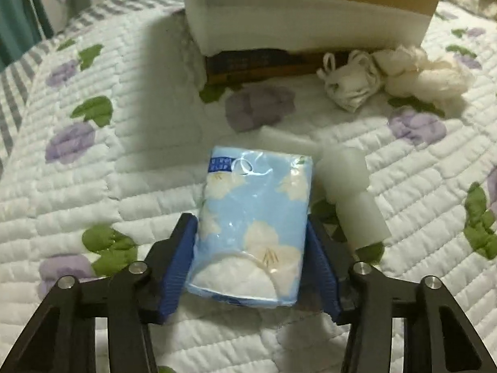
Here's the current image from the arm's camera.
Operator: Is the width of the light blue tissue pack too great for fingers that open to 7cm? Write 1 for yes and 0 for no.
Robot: 0
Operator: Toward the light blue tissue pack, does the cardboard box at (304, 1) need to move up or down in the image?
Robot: Down.
